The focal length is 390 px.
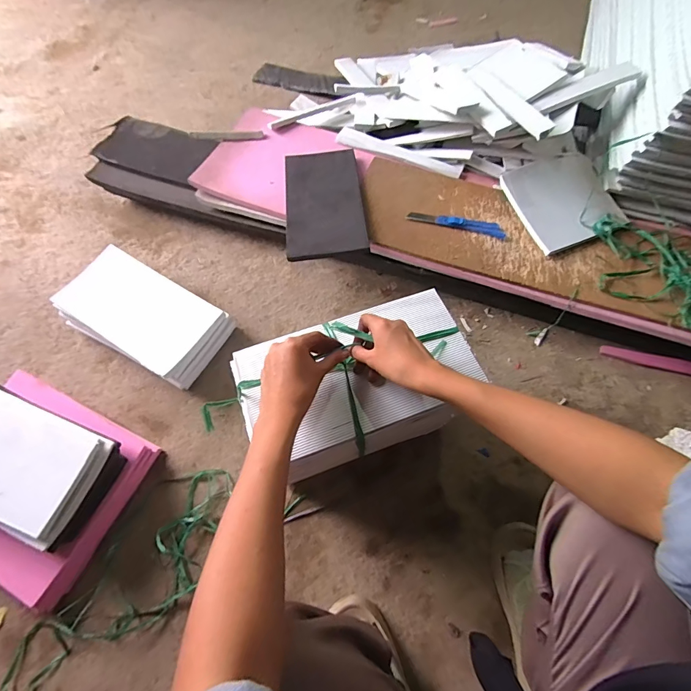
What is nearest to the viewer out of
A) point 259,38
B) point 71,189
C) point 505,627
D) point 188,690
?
point 188,690

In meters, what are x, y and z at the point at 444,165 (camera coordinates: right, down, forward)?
(0.216, -0.390, 0.835)

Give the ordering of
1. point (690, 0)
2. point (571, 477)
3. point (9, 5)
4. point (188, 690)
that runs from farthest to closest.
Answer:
point (9, 5), point (690, 0), point (571, 477), point (188, 690)

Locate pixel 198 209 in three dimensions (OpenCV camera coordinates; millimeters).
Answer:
(-312, -291, 837)

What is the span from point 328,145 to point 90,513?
0.835 m

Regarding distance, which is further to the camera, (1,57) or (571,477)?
(1,57)

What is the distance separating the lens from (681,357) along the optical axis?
722 mm

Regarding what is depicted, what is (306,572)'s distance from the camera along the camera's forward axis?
0.609m

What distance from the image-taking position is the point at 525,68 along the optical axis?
779mm

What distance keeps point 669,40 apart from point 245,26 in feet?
3.664

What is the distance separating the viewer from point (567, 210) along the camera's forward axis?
0.750 meters

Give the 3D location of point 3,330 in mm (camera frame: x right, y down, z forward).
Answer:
(-684, -31, 801)

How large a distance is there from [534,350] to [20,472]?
864 mm

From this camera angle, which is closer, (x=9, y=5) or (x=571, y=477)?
(x=571, y=477)

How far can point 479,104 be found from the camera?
0.712 meters

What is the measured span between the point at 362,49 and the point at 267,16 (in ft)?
1.111

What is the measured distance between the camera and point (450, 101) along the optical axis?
2.608 feet

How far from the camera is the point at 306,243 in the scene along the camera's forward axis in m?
0.727

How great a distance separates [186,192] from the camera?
0.848m

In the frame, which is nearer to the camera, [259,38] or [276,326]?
[276,326]

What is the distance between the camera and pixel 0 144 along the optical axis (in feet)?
3.359

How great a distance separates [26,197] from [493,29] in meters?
1.394

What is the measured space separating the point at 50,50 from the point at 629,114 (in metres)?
1.588
